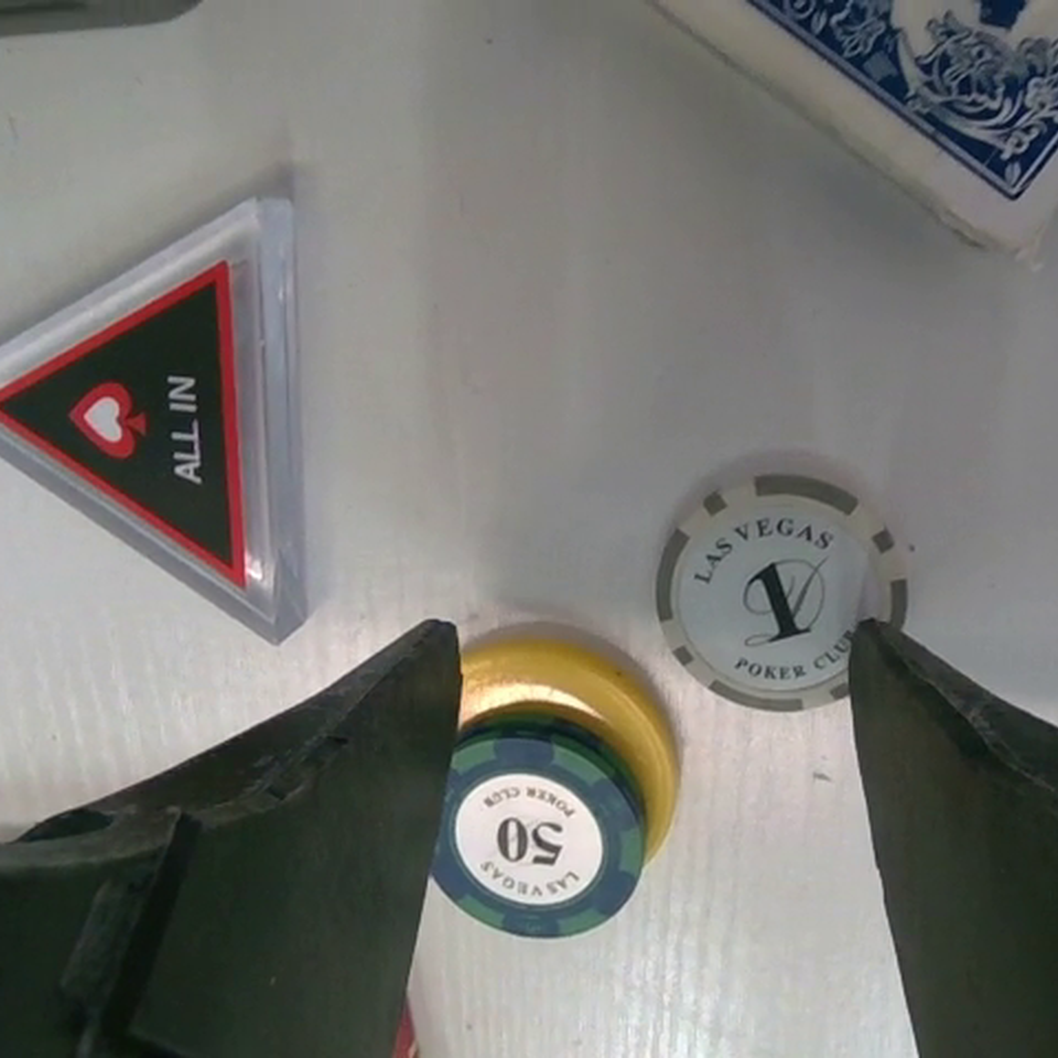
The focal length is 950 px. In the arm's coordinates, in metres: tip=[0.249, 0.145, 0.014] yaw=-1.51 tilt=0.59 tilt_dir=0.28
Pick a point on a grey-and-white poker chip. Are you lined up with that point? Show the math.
Grey-and-white poker chip: pixel (783, 556)
Going straight down, the gripper lands at: (663, 611)
Gap right in the image ≈ 0.020 m
Gap up in the image ≈ 0.011 m
Image right, in the arm's axes = (cos(yaw), sin(yaw)) = (cos(-1.51), sin(-1.51)) = (0.061, -0.998)
Image up, in the arm's axes = (-sin(yaw), cos(yaw)) = (0.998, 0.061)
Move = gap right × image right + gap up × image up = 0.020 × (0.061, -0.998) + 0.011 × (0.998, 0.061) = (0.012, -0.019) m
Target = tip + move = (0.249, 0.145) + (0.012, -0.019) = (0.261, 0.126) m
Length of the move = √(0.012² + (-0.019)²) = 0.022 m
Lined up (within 0.02 m)? 0.022 ≥ 0.02, so no
